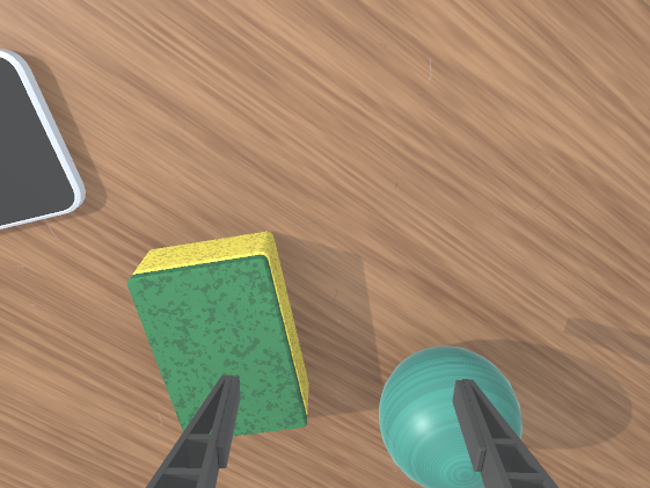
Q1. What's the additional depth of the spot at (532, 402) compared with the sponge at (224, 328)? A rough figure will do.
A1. 6 centimetres

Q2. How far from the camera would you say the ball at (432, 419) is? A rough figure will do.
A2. 22 centimetres

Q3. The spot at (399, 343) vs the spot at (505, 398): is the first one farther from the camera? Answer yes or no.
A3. Yes

